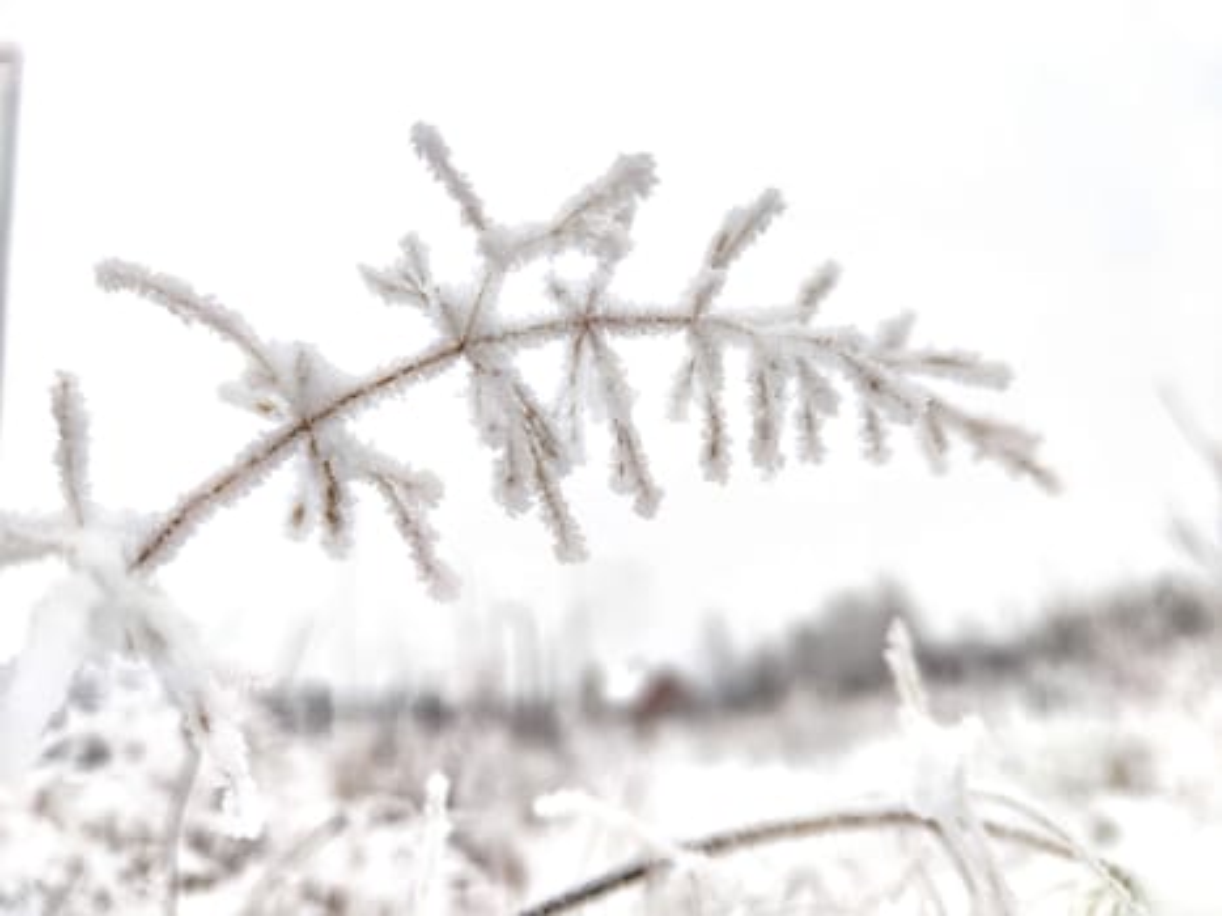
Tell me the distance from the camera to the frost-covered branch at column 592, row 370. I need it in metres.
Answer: 0.250 m
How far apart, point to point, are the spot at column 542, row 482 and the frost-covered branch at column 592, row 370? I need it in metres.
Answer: 0.016 m
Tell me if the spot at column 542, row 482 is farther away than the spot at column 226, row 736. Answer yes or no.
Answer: yes
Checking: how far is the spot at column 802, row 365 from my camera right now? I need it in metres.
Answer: 0.257 m
